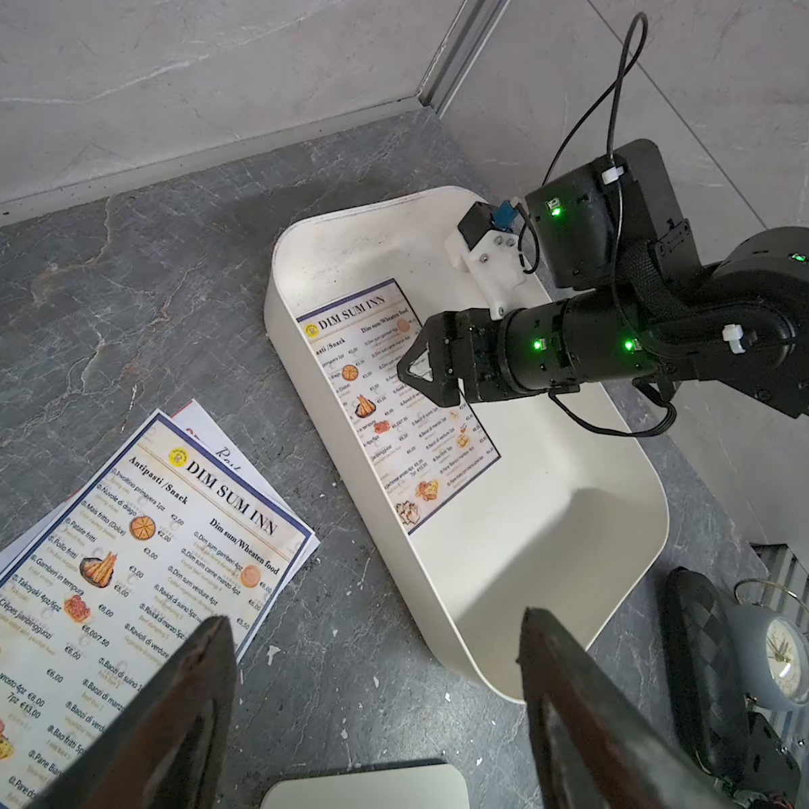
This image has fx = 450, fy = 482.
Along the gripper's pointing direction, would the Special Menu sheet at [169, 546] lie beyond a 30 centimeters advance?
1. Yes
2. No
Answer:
2
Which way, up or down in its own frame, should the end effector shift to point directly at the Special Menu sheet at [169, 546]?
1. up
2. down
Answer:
2
